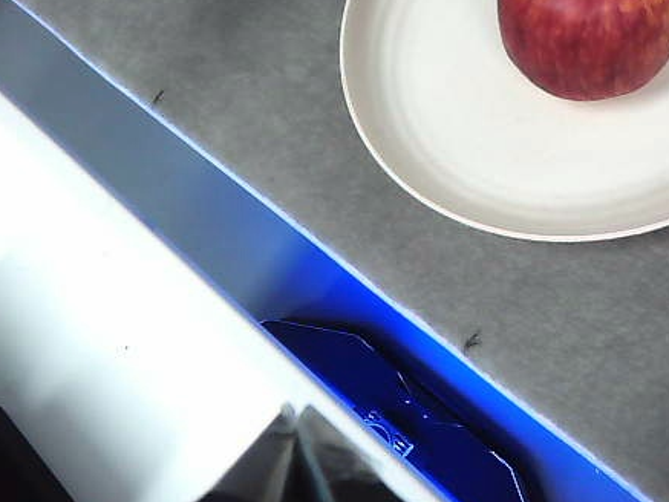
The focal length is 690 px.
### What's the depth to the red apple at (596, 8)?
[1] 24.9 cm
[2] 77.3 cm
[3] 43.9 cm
1

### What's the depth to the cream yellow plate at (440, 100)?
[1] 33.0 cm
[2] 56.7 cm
1

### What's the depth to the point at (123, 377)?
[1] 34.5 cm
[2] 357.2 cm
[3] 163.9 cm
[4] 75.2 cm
1

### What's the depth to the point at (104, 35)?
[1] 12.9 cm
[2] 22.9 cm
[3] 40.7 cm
3

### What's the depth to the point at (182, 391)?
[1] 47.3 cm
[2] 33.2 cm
2

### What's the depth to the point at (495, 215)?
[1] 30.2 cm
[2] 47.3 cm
1

